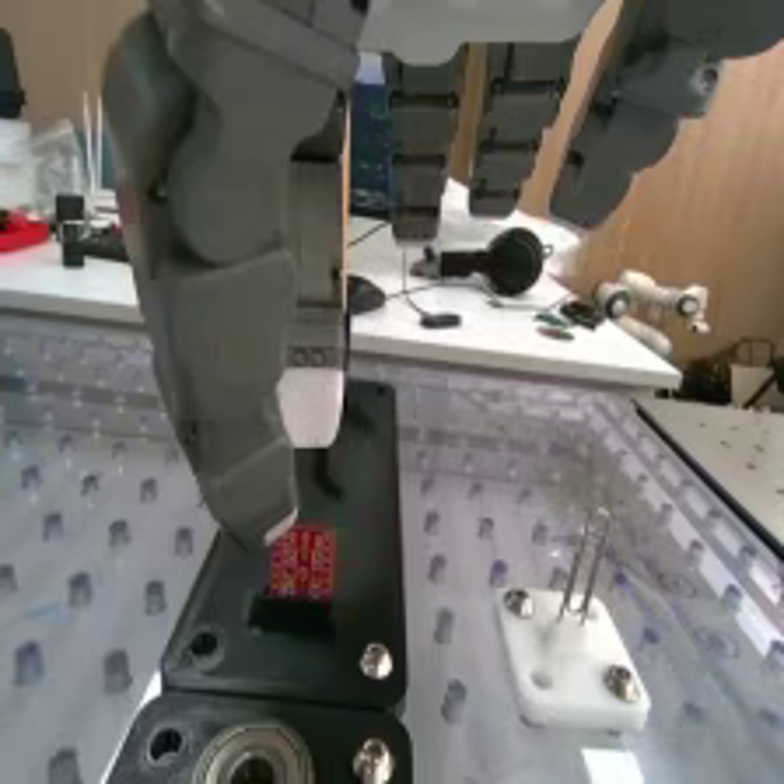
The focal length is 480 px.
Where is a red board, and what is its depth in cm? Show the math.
Location: (302, 561)
Opposite edges: (274, 563), (334, 563)
Span in pixels = 334 - 274 = 60 px
True span ~ 1.8 cm
Depth = focal length * true span / span in pixels = 480 * 1.8 / 60 = 14.4 cm
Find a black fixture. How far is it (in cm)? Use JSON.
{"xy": [358, 603], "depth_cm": 15.3}
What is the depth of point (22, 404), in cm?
24.5
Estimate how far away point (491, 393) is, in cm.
33.8
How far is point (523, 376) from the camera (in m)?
0.667
